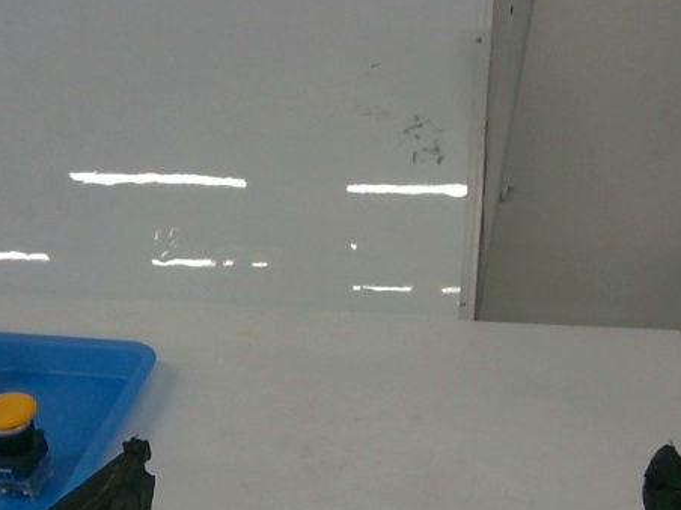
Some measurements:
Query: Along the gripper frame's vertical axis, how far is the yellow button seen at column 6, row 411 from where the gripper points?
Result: The gripper should go 18.2 cm down.
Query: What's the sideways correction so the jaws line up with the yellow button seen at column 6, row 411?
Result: About 24.5 cm to the left.
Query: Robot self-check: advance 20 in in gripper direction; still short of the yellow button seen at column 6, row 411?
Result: No.
